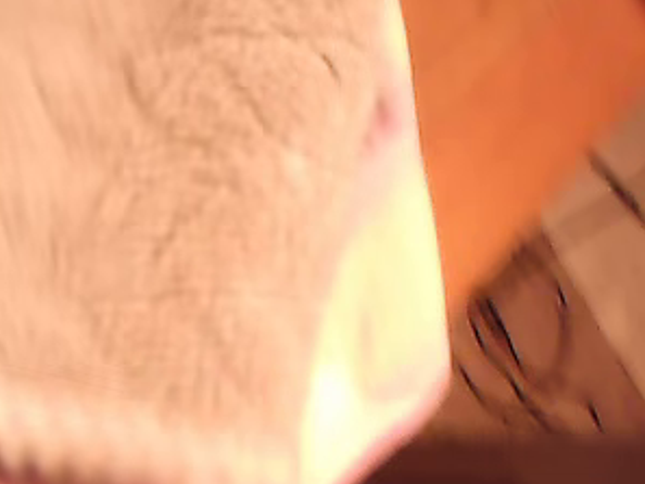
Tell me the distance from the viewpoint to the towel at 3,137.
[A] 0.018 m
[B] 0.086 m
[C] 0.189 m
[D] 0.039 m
[C]
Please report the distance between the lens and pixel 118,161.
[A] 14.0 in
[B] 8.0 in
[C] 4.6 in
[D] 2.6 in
[B]
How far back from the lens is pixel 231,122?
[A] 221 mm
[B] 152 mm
[A]
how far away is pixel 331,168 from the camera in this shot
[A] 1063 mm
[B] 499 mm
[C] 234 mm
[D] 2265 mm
[C]
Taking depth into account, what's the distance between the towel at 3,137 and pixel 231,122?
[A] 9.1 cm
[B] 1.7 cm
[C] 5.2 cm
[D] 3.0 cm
[C]
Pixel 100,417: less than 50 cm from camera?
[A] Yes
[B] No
[A]
